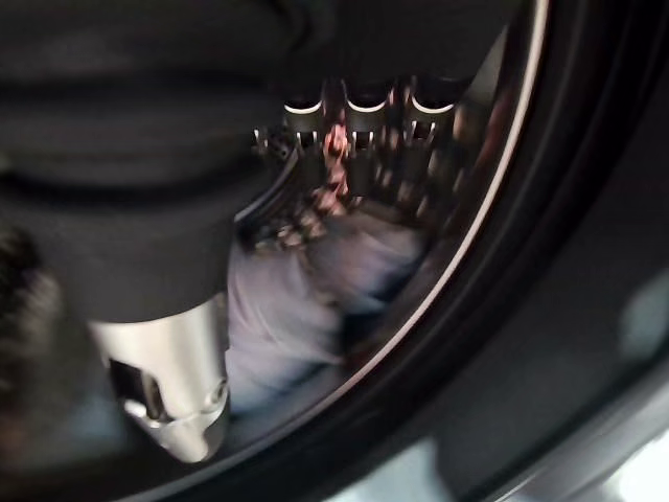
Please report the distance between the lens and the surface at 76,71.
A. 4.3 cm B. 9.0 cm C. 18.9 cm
A. 4.3 cm
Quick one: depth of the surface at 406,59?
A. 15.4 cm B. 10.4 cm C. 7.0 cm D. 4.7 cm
C. 7.0 cm
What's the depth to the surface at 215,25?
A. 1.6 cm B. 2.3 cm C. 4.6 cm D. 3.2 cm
C. 4.6 cm
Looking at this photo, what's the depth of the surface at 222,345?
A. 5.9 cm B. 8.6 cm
B. 8.6 cm
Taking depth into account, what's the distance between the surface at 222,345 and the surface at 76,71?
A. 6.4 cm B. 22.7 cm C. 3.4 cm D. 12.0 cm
A. 6.4 cm
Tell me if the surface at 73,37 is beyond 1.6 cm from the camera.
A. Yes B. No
A. Yes
